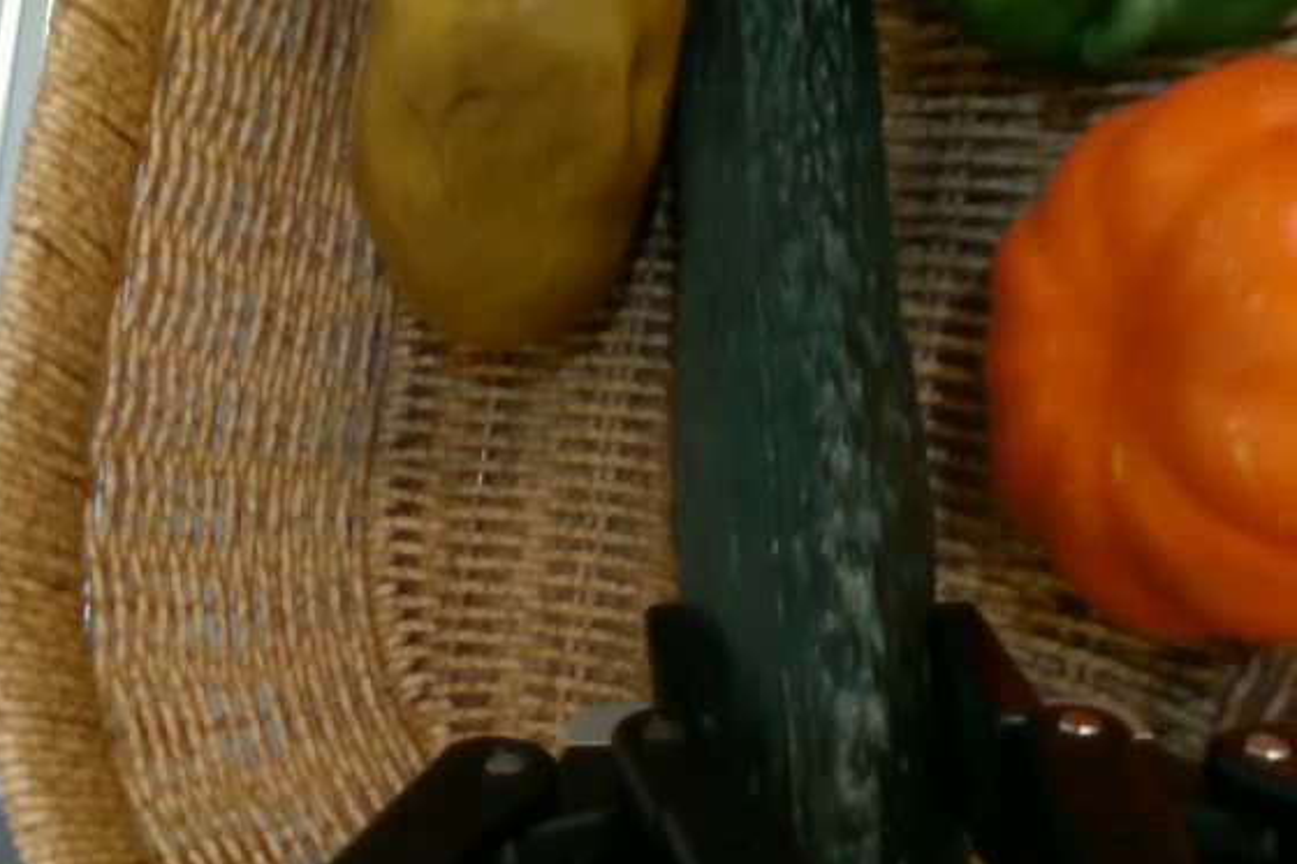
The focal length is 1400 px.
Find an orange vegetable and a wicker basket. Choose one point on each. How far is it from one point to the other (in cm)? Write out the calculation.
Orange vegetable: pixel (1145, 286), depth ≈ 19.7 cm
Wicker basket: pixel (295, 545), depth ≈ 29.4 cm
Gap in the image plane ≈ 14.4 cm
Depth gap = 29.4 - 19.7 = 9.7 cm
Straight-line distance = sqrt(gap in the image plane^2 + depth gap^2) = sqrt(14.4^2 + 9.7^2) = 17.4 cm
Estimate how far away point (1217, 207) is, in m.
0.189
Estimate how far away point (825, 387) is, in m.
0.176
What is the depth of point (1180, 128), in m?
0.199
